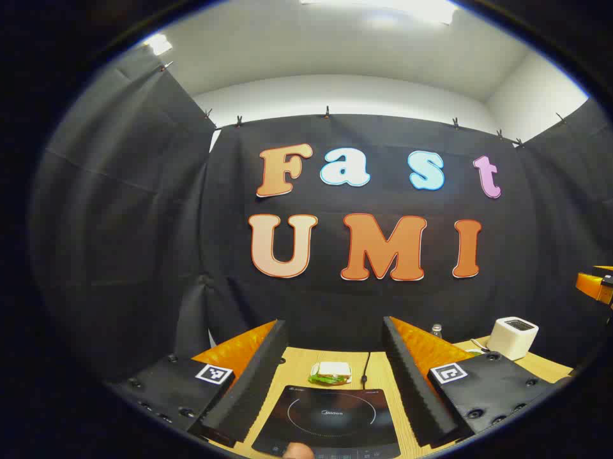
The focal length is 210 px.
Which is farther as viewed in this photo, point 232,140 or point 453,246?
point 232,140

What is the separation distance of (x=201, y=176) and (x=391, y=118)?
3.474ft

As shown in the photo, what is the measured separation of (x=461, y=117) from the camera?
82.6cm

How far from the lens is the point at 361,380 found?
0.50 metres

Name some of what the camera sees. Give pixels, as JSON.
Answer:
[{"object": "induction cooktop", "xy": [331, 417]}]

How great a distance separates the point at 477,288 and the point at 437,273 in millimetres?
257

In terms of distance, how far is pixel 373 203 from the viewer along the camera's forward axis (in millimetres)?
826

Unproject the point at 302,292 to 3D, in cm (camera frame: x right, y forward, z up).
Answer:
(-2.3, 85.7, -31.6)

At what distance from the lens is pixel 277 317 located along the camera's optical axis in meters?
0.87

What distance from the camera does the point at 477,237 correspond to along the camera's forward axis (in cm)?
69.1

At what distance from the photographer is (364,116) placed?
0.89m

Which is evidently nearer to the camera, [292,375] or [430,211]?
[292,375]

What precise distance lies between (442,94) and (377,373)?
1.90m

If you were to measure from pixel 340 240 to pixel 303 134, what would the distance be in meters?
0.64

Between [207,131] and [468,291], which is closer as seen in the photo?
[468,291]

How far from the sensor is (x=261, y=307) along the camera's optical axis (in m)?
0.89

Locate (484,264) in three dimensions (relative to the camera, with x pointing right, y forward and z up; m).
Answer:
(0.815, 0.667, -0.185)

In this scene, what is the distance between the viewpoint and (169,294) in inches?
27.16
